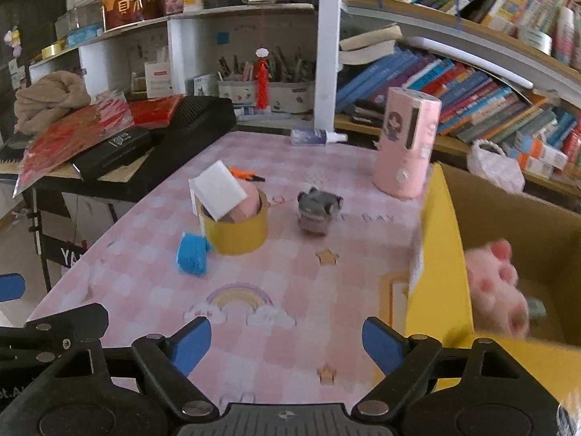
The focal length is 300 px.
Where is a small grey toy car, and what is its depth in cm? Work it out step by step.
Position in the image: (318, 207)
Edges: (298, 205), (333, 216)
Span in the image = sqrt((333 - 298)^2 + (216 - 205)^2) = 37 px
True span: about 4.2 cm
Depth = focal length * true span / span in the image = 300 * 4.2 / 37 = 34.1 cm
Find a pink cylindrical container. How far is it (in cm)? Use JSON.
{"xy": [411, 115], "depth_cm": 35.5}
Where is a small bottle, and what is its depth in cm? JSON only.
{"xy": [300, 137], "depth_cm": 57.2}
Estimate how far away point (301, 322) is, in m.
0.270
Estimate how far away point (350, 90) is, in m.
0.604
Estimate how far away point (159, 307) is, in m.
0.277
